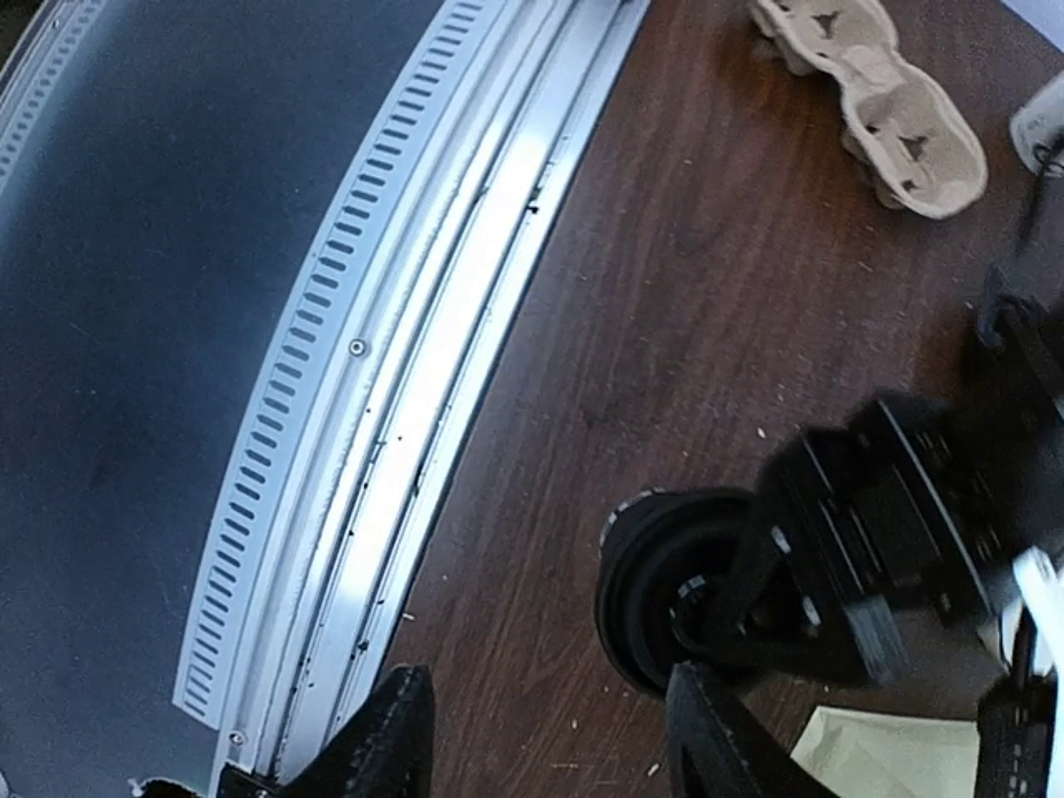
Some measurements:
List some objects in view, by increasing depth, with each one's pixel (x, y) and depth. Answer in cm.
yellow paper: [853, 753]; 24.5 cm
cardboard cup holder: [920, 153]; 31.2 cm

